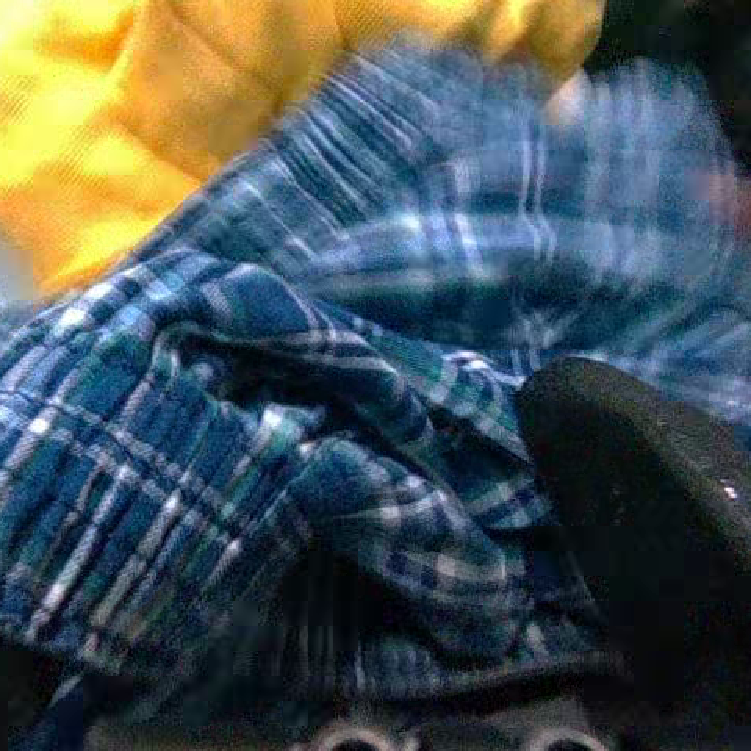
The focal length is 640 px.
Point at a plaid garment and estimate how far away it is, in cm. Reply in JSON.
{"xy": [237, 465], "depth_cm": 7.3}
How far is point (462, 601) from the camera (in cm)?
9.0
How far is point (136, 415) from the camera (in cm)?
6.7
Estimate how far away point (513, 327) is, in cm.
11.2
